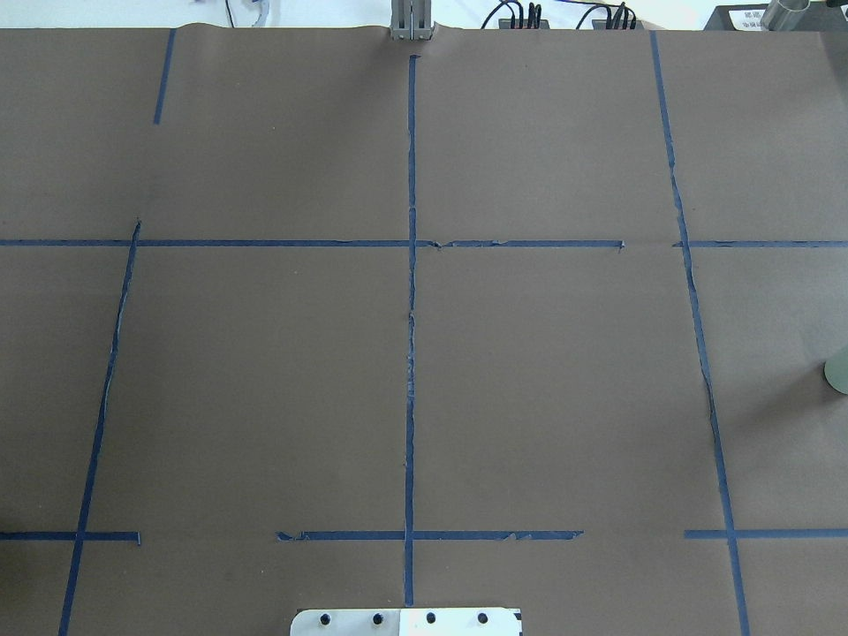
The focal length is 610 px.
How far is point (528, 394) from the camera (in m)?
0.82
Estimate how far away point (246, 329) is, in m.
0.85
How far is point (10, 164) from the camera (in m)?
0.94
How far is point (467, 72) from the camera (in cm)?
101.0
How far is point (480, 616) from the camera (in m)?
0.71
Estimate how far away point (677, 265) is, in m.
0.89
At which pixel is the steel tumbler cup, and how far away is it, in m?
(776, 17), 1.080 m
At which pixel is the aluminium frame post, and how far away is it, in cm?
(411, 19), 99.2 cm
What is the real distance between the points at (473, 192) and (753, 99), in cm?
48.7
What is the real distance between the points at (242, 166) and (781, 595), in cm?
92.9
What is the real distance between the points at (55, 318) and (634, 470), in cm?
81.1
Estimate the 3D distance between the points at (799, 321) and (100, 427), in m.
0.96
